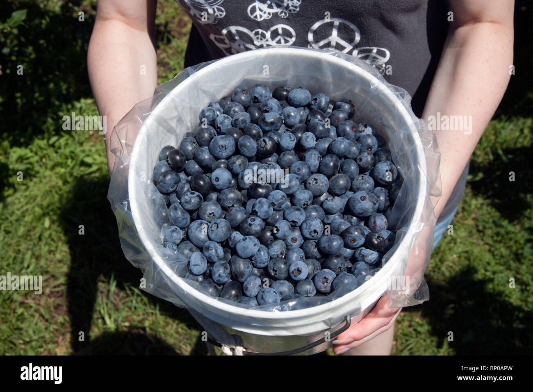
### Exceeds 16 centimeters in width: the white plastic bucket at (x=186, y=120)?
yes

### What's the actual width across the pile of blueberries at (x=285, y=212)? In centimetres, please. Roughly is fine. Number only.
21

